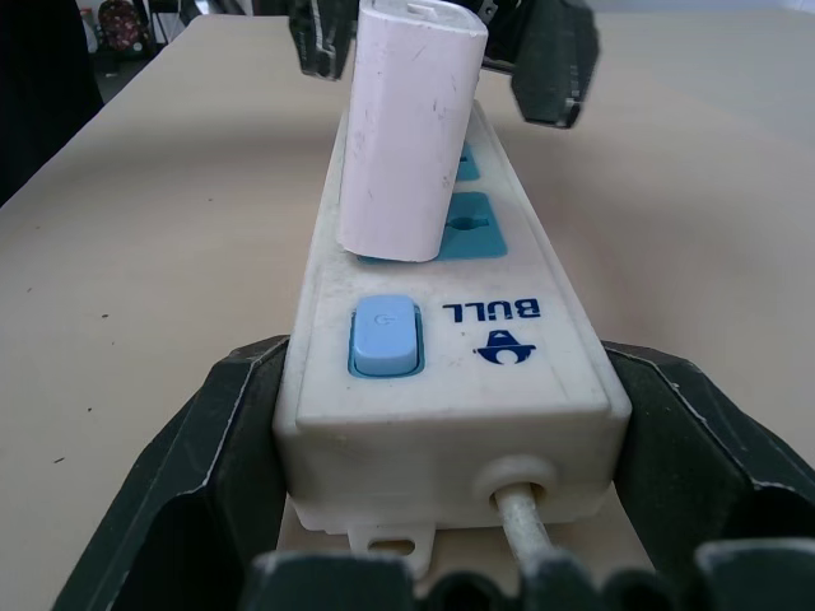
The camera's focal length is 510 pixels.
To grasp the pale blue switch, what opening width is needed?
Approx. 11 mm.
